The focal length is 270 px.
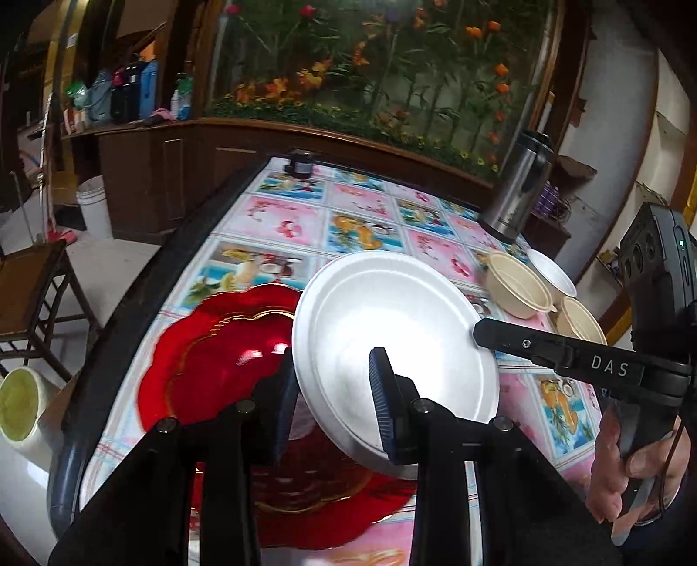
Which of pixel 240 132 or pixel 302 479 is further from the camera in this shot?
pixel 240 132

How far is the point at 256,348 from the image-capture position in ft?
0.716

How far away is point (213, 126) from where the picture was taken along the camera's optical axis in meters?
1.102

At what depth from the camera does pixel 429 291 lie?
175mm

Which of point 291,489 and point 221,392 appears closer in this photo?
point 291,489

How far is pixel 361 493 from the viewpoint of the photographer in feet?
0.495

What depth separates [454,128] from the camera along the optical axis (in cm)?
121.1

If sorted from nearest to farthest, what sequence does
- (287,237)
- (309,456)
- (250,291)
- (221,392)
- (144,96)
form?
(309,456)
(221,392)
(250,291)
(287,237)
(144,96)

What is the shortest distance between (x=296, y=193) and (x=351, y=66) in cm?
102.3

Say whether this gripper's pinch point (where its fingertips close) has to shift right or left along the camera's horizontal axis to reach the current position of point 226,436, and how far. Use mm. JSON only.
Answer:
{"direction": "left", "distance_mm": 31}

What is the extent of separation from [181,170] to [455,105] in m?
1.548

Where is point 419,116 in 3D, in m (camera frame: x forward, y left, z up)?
(1.182, -0.453, 0.904)

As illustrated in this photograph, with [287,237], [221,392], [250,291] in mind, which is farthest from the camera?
[287,237]

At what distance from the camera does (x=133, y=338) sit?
19.9 cm

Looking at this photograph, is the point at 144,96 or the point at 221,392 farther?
the point at 144,96

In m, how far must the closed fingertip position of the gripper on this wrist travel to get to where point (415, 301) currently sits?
0.074

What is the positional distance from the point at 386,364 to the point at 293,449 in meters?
0.116

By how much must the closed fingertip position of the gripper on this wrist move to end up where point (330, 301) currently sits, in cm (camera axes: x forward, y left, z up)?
(1.2, 0.2, 2.6)

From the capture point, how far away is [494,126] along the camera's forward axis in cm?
116.5

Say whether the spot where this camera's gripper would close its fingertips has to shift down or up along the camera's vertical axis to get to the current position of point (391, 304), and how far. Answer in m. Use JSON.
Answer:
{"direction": "up", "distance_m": 0.023}

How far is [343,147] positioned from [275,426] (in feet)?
4.447

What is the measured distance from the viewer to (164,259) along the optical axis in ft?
0.934

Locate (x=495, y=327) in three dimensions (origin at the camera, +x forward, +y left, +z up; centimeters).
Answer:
(14.6, -10.1, -2.7)

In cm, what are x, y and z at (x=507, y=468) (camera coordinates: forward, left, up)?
(5.0, -4.8, -5.1)

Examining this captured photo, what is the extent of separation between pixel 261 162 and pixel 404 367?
60.7 centimetres

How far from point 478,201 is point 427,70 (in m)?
0.817

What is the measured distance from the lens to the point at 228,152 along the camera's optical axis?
1.207 m
